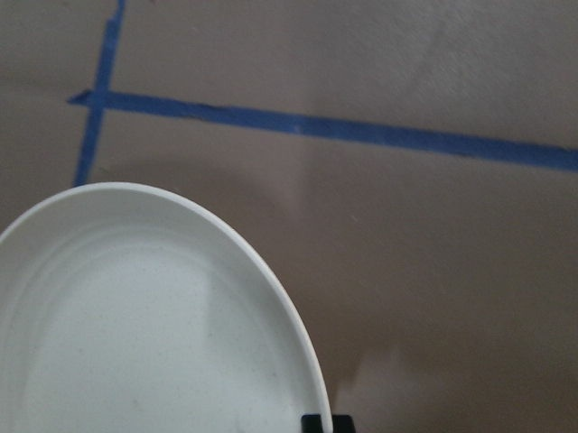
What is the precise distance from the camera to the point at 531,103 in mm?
188

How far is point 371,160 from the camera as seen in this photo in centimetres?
20.0

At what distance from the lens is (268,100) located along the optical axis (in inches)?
8.34

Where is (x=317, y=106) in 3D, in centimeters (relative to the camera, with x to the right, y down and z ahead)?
(1.4, -5.4, 20.7)

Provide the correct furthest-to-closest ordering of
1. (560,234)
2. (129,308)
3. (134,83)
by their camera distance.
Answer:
(134,83) > (129,308) > (560,234)

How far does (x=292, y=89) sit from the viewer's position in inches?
8.26

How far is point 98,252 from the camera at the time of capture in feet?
0.686

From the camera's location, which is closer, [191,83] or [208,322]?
[208,322]

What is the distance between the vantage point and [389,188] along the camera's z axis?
197mm

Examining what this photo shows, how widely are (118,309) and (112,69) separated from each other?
0.428 ft

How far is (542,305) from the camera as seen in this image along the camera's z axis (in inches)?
7.11

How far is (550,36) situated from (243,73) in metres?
0.145

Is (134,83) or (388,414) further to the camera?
(134,83)

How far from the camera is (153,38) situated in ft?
0.746

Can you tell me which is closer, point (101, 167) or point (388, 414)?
point (388, 414)

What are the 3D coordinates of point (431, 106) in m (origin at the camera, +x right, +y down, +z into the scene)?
(0.066, -0.051, 0.196)

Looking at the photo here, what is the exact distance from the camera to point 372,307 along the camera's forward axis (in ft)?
0.631

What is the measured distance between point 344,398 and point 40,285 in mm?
164

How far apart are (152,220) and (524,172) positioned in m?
0.171

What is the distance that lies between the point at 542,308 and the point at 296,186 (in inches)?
4.80

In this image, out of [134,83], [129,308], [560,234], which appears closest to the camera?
[560,234]

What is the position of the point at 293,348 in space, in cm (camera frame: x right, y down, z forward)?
(0.1, 5.8, 18.0)

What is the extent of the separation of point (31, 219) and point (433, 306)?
0.630 feet
